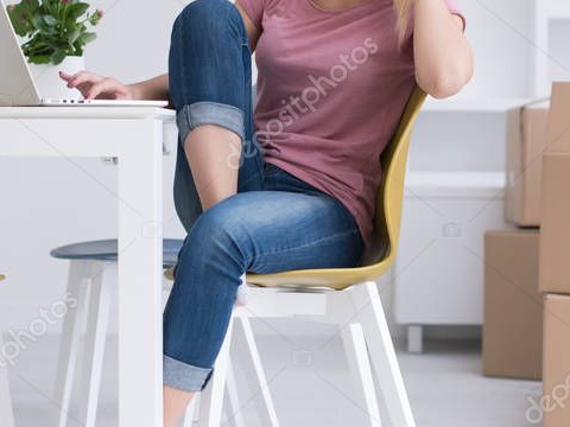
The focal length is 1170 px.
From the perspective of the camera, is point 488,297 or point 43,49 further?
point 488,297

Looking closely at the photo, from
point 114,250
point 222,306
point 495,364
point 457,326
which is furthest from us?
point 457,326

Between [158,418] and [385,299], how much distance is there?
2.35 meters

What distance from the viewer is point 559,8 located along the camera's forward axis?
3644 mm

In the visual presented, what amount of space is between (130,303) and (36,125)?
0.29 m

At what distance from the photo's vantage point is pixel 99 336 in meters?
2.24

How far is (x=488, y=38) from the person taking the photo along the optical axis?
12.6 feet

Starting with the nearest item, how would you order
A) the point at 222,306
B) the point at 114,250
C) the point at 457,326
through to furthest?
1. the point at 222,306
2. the point at 114,250
3. the point at 457,326

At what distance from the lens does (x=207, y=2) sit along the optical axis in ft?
6.14

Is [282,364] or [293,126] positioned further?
[282,364]

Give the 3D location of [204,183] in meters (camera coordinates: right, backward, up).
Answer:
(-0.13, -1.85, 0.05)

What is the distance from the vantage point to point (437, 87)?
5.99 ft

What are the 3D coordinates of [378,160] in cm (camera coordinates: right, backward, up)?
(16, -198, 9)

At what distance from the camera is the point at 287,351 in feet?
11.9

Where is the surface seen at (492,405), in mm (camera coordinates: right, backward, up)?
(501, -2890, -464)

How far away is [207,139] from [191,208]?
168 millimetres

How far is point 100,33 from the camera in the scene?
12.8 ft

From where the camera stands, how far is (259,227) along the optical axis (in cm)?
176

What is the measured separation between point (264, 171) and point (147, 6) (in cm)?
205

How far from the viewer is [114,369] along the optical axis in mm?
3361

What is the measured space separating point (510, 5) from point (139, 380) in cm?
253

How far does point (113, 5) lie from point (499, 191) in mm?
1422

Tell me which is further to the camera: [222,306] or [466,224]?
[466,224]
